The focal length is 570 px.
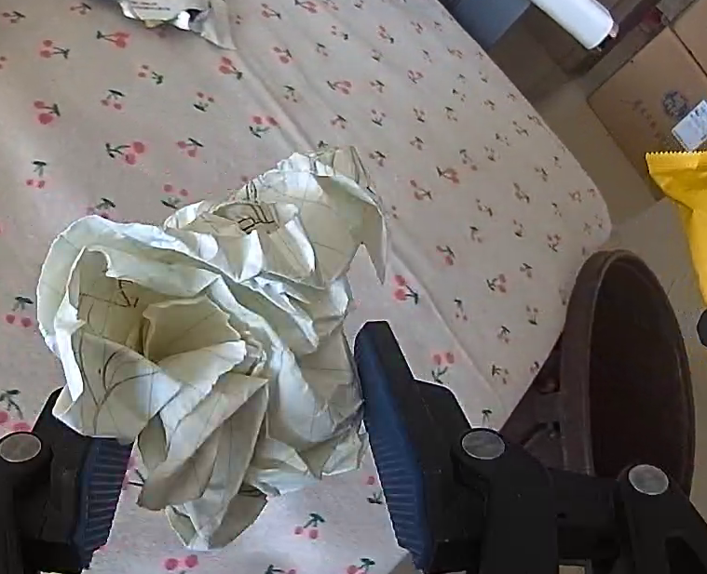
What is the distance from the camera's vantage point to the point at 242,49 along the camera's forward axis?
29.9cm

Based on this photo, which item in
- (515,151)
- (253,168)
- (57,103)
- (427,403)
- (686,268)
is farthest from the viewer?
(686,268)

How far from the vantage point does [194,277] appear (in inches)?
3.86

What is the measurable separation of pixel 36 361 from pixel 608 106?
147.2 centimetres

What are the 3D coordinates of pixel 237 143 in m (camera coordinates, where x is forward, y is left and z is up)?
(0.266, 0.056, 0.069)

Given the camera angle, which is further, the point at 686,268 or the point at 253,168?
the point at 686,268

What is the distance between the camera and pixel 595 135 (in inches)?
51.16

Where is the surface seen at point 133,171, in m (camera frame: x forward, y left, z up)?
(0.228, 0.094, 0.048)

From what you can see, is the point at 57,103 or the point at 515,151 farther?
the point at 515,151

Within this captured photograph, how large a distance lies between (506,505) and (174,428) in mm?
55

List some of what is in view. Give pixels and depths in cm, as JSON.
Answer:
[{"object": "bin", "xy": [634, 363], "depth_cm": 50.6}]

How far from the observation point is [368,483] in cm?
22.4

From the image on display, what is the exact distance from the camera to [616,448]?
20.19 inches

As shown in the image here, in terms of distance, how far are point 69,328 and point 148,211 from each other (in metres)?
0.148

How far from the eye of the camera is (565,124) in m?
1.215

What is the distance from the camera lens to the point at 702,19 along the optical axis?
1061mm

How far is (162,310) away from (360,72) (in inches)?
11.53

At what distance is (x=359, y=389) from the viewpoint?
113mm
